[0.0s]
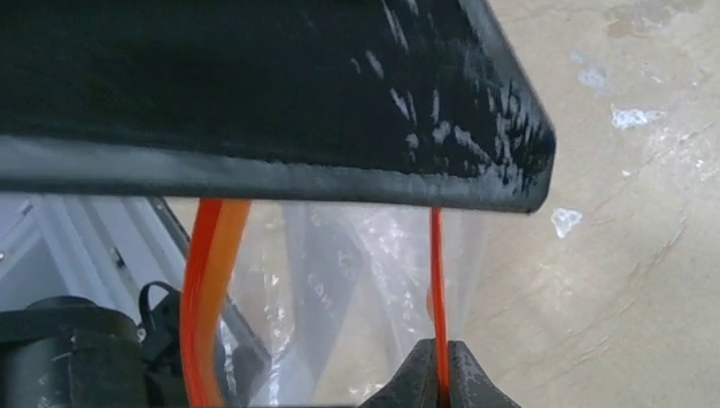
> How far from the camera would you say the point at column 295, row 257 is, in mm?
391
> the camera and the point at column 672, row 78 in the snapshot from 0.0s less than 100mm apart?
no
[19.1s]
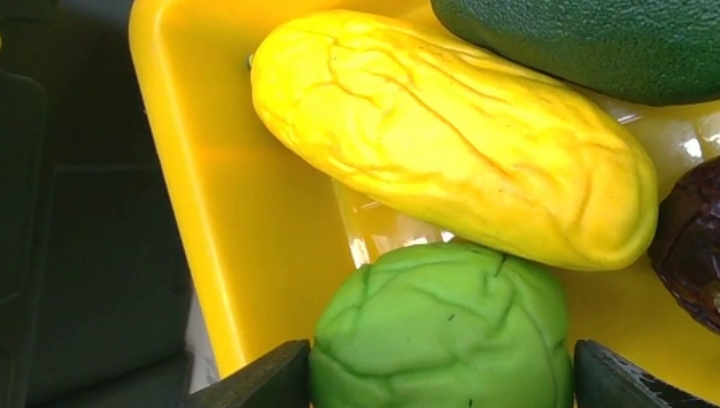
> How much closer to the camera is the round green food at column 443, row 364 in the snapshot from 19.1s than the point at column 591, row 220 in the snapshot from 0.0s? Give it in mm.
178
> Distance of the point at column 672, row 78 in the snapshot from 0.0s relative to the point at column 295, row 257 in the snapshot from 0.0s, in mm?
255
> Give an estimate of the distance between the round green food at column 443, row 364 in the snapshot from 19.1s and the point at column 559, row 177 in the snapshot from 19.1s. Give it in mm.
49
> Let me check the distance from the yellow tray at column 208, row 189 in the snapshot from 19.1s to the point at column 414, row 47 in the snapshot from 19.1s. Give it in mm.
65
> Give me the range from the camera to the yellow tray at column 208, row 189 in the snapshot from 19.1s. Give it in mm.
160
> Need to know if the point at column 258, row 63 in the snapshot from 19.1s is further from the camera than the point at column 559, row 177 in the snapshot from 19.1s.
yes
